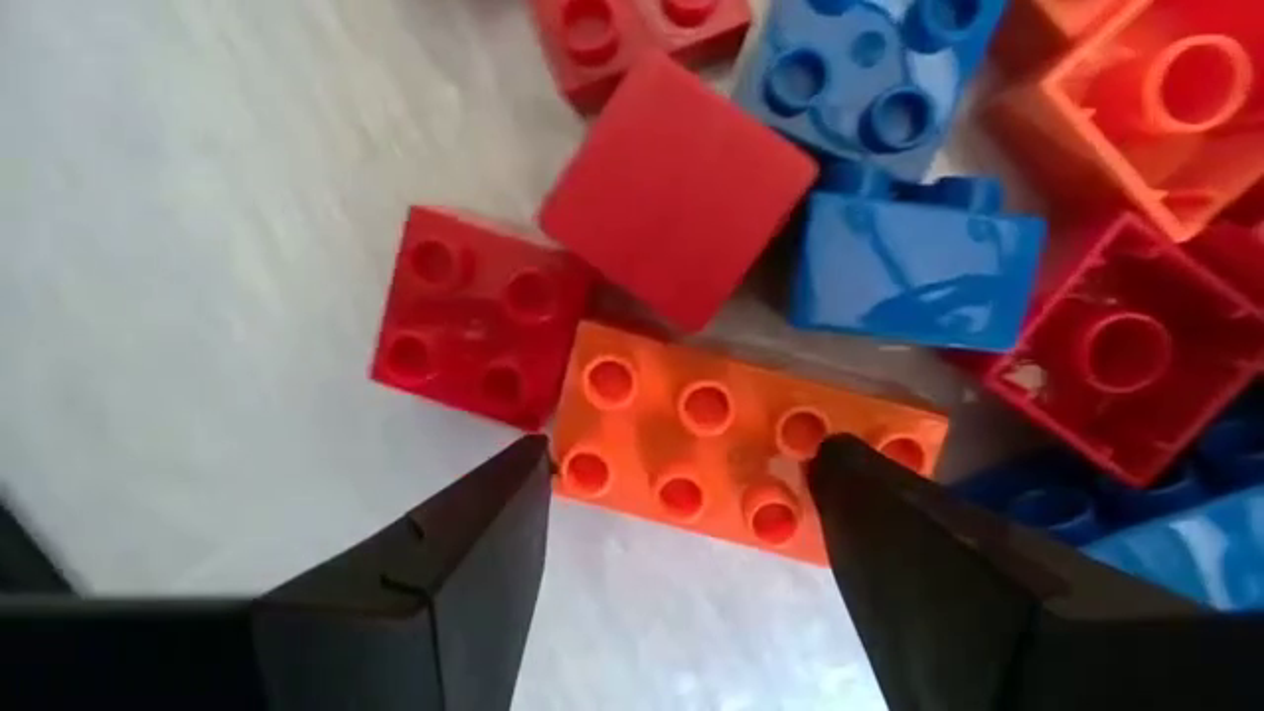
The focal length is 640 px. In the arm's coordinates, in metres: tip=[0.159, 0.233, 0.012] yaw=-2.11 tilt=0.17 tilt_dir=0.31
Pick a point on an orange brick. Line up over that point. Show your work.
Orange brick: pixel (692, 427)
Where the gripper would land: (692, 460)
Gap right in the picture ≈ 0.000 m
Gap up in the picture ≈ 0.007 m
Picture right, in the arm's axes = (cos(yaw), sin(yaw)) = (cos(-2.11), sin(-2.11)) = (-0.513, -0.858)
Picture up, in the arm's axes = (-sin(yaw), cos(yaw)) = (0.858, -0.513)
Move = gap right × picture right + gap up × picture up = 0.000 × (-0.513, -0.858) + 0.007 × (0.858, -0.513) = (0.006, -0.004) m
Goal = tip + move = (0.159, 0.233) + (0.006, -0.004) = (0.165, 0.229) m
Length of the move = √(0.006² + (-0.004)²) = 0.007 m
Lined up before moving (within 0.02 m)? 0.007 < 0.02, so yes
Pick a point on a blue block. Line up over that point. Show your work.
Blue block: pixel (919, 263)
Where the gripper would land: (692, 460)
Gap right in the picture ≈ 0.030 m
Gap up in the picture ≈ 0.035 m
Picture right, in the arm's axes = (cos(yaw), sin(yaw)) = (cos(-2.11), sin(-2.11)) = (-0.513, -0.858)
Picture up, in the arm's axes = (-sin(yaw), cos(yaw)) = (0.858, -0.513)
Move = gap right × picture right + gap up × picture up = 0.030 × (-0.513, -0.858) + 0.035 × (0.858, -0.513) = (0.015, -0.044) m
Goal = tip + move = (0.159, 0.233) + (0.015, -0.044) = (0.174, 0.189) m
Length of the move = √(0.015² + (-0.044)²) = 0.046 m
Lined up before moving (within 0.02 m)? 0.046 ≥ 0.02, so no
